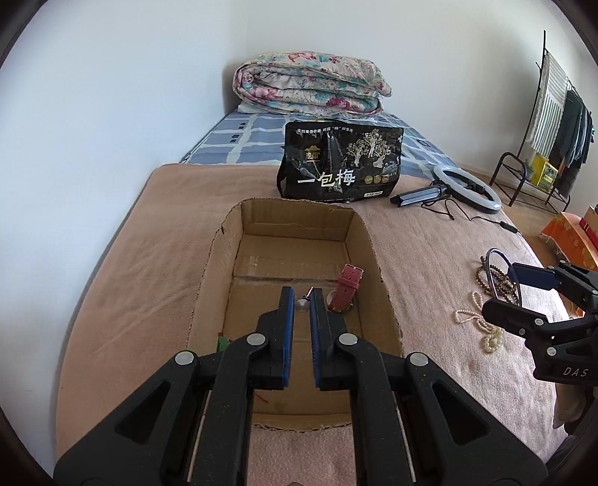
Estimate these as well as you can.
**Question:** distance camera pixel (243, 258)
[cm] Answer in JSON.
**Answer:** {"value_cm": 29.9}

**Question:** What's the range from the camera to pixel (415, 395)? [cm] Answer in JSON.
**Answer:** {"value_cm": 5.0}

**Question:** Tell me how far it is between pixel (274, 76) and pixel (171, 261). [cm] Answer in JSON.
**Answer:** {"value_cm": 92.1}

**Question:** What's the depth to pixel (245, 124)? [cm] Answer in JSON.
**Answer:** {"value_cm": 82.8}

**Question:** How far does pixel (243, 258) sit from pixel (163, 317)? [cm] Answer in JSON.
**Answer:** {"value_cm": 13.1}

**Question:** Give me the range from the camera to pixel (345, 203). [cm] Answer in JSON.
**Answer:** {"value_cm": 43.3}

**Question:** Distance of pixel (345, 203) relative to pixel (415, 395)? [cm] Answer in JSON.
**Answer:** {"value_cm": 40.2}

